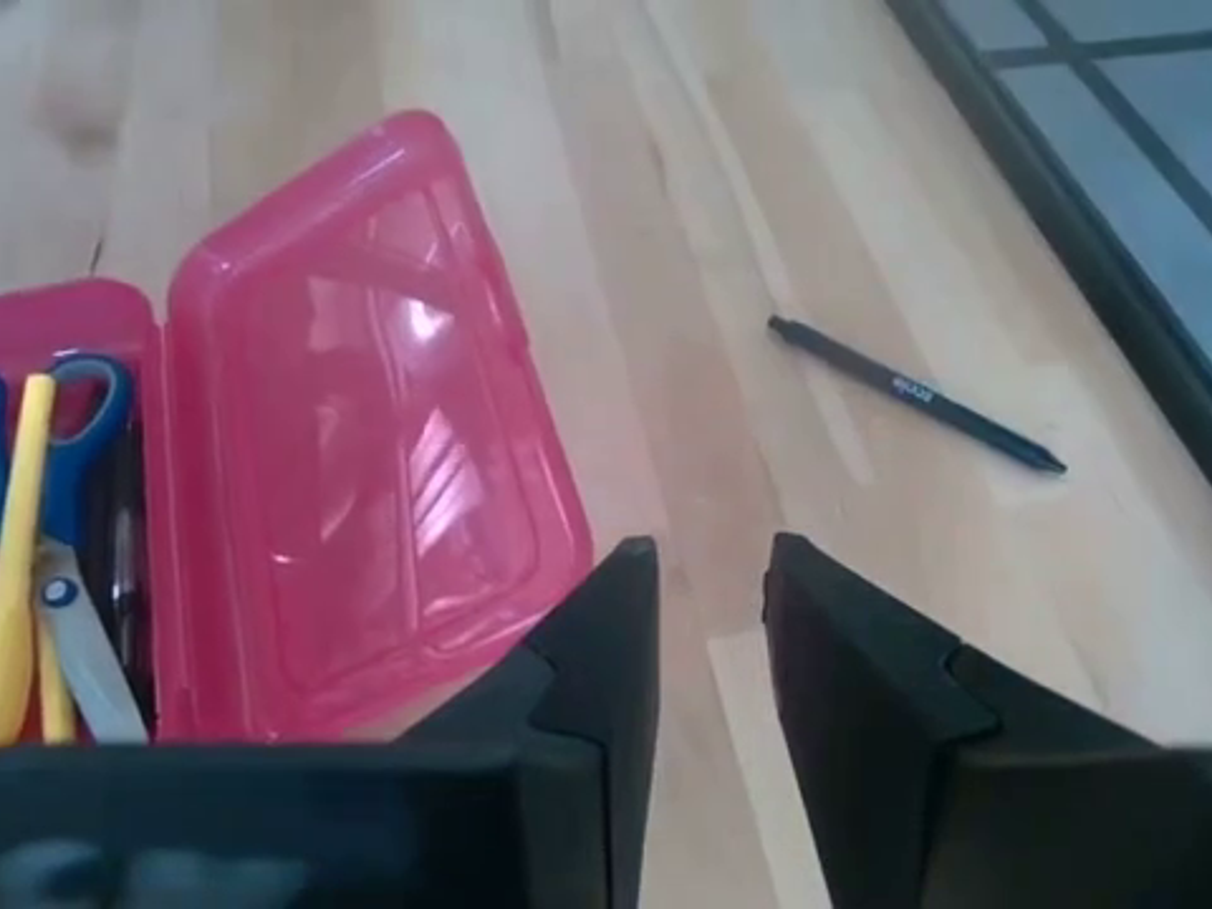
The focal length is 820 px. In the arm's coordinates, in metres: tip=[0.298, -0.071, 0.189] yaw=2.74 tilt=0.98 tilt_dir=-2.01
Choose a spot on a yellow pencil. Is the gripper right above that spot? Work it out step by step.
Yellow pencil: pixel (18, 556)
Going straight down, the gripper lands at: (621, 853)
Error right in the image ≈ -0.212 m
Error up in the image ≈ 0.084 m
Image right, in the arm's axes = (cos(yaw), sin(yaw)) = (cos(2.74), sin(2.74)) = (-0.920, 0.391)
Image up, in the arm's axes = (-sin(yaw), cos(yaw)) = (-0.391, -0.920)
Move = error right × image right + error up × image up = -0.212 × (-0.920, 0.391) + 0.084 × (-0.391, -0.920) = (0.162, -0.160) m
Target = tip + move = (0.298, -0.071) + (0.162, -0.160) = (0.460, -0.231) m
Length of the move = √(0.162² + (-0.160)²) = 0.228 m
Lined up (within 0.02 m)? 0.228 ≥ 0.02, so no
